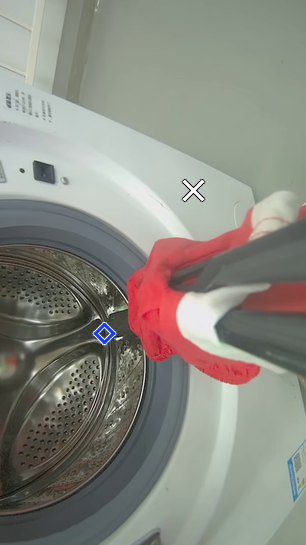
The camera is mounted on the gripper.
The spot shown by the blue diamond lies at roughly 67.5 cm from the camera.
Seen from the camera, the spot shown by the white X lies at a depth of 41.7 cm.
